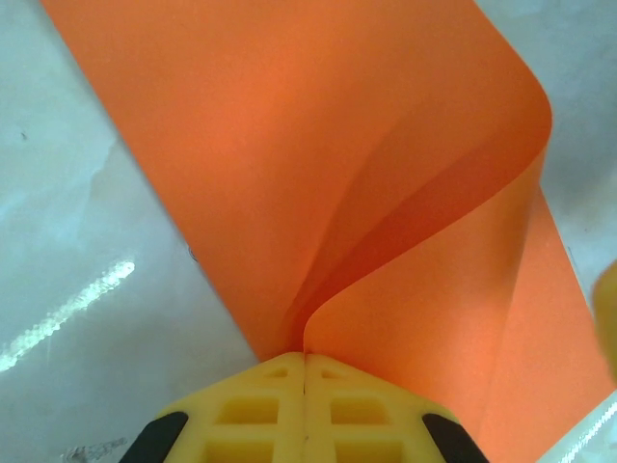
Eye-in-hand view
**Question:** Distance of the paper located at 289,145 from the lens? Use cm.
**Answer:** 8.9

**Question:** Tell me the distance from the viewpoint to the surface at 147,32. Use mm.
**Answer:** 80

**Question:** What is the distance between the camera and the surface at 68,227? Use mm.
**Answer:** 80

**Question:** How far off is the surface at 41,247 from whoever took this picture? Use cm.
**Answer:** 7.9

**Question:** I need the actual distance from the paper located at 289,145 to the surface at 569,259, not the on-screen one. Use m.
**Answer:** 0.094

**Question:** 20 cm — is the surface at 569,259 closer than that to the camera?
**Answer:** Yes

